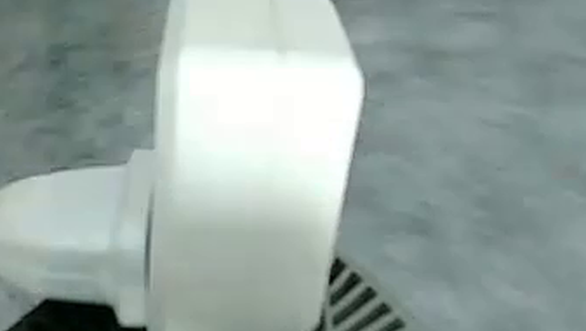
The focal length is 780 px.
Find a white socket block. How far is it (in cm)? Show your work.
Position in the image: (261, 82)
Edge pixels: (154, 190), (343, 200)
Apparent size = √((343 - 154)² + (200 - 190)²) = 189 px
Physical size ≈ 2.3 cm
Depth = focal length × physical size / apparent size = 780 × 2.3 / 189 = 9.5 cm
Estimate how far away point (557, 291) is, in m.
0.18
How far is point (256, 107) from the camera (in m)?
0.09
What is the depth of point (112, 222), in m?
0.11
